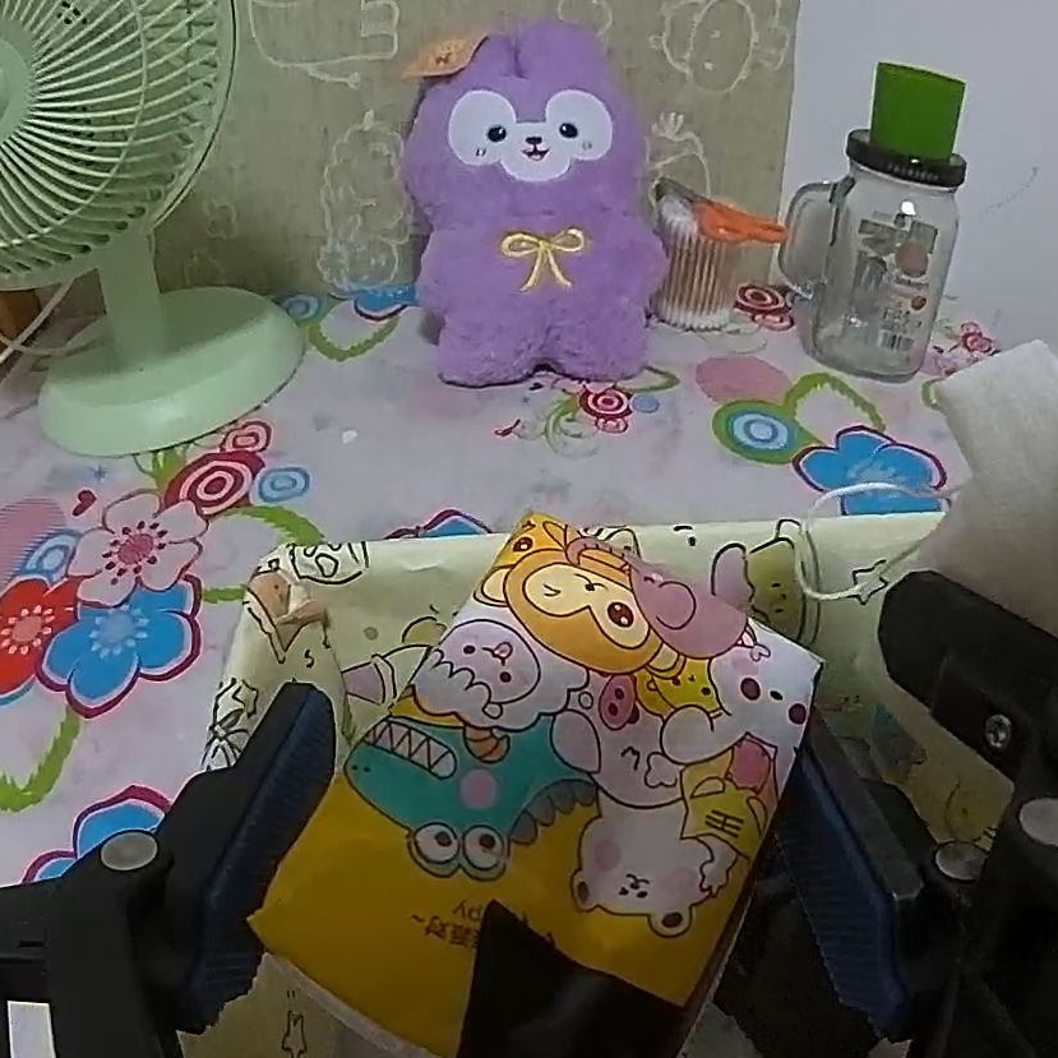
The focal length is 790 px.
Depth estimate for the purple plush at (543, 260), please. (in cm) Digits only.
39.7

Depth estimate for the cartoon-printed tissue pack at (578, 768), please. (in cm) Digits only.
8.7

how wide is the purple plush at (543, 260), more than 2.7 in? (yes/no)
yes

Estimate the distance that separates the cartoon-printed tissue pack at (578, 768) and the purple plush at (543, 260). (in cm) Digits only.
34.6

